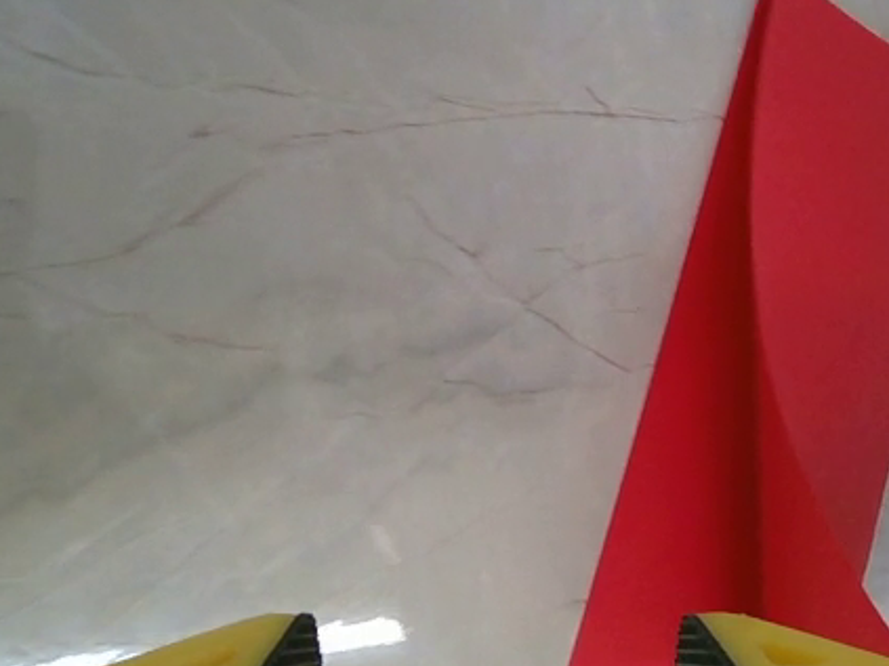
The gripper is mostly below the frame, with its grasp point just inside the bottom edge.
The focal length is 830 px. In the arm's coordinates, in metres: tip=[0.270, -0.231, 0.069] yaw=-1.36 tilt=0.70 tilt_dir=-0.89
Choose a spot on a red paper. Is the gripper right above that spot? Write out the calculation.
Red paper: pixel (747, 507)
Going straight down, the gripper lands at: (305, 521)
Gap right in the picture ≈ 0.112 m
Gap up in the picture ≈ -0.023 m
Picture right, in the arm's axes = (cos(yaw), sin(yaw)) = (cos(-1.36), sin(-1.36)) = (0.209, -0.978)
Picture up, in the arm's axes = (-sin(yaw), cos(yaw)) = (0.978, 0.209)
Move = gap right × picture right + gap up × picture up = 0.112 × (0.209, -0.978) + (-0.023) × (0.978, 0.209) = (0.001, -0.114) m
New position = tip + move = (0.270, -0.231) + (0.001, -0.114) = (0.271, -0.345) m
Distance to move = √(0.001² + (-0.114)²) = 0.114 m
Lined up (within 0.02 m)? 0.114 ≥ 0.02, so no
